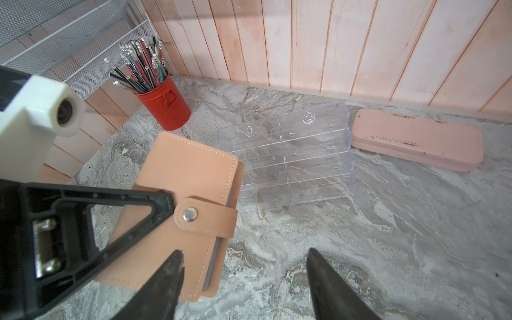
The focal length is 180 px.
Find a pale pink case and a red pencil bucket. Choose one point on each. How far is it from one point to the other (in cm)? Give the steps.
Pale pink case: pixel (432, 142), depth ≈ 27.6 cm
Red pencil bucket: pixel (164, 102), depth ≈ 42.7 cm
Difference in the image plane ≈ 49.4 cm
Depth difference = 42.7 - 27.6 = 15.1 cm
Total distance = √(difference in the image plane² + depth difference²) = √(49.4² + 15.1²) = 51.7 cm
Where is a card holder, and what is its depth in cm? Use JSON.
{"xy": [185, 168], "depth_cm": 13.7}
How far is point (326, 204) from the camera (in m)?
0.294
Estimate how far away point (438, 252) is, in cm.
23.1
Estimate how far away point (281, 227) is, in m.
0.292
